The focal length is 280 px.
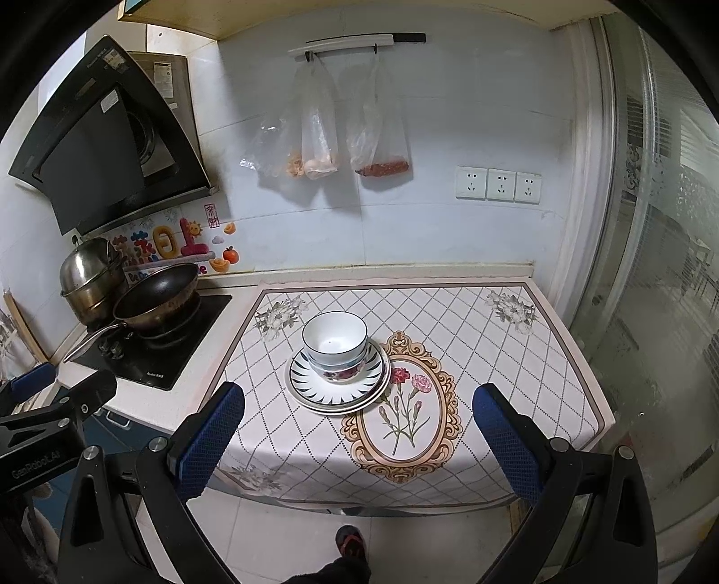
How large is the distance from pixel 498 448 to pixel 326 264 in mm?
788

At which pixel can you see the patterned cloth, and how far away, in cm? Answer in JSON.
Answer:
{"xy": [472, 324], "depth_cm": 63.6}

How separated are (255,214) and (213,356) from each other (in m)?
0.419

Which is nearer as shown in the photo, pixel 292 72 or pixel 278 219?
pixel 292 72

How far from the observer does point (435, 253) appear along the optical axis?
78.3 cm

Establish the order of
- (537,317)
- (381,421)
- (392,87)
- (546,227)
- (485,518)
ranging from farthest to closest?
(485,518)
(546,227)
(537,317)
(392,87)
(381,421)

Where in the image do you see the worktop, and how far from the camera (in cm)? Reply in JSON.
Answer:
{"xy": [517, 360], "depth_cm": 52.5}

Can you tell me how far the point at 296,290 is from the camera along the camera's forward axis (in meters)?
0.834

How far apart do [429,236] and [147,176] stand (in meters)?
0.874

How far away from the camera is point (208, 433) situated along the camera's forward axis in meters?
0.079

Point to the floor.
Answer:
[292, 539]

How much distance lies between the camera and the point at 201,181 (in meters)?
0.603

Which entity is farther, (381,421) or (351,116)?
(351,116)

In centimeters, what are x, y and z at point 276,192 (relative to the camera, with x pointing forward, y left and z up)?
(70.6, 22.8, 31.3)

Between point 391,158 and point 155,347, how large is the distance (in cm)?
82.2

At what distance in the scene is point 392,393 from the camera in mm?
504

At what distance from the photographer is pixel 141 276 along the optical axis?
36.13 inches

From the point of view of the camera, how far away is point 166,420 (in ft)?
1.513

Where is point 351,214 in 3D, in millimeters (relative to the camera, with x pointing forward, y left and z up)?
(736, 19, 246)

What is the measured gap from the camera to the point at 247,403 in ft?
1.647

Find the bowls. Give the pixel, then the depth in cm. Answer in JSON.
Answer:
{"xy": [335, 344], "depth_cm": 51.4}
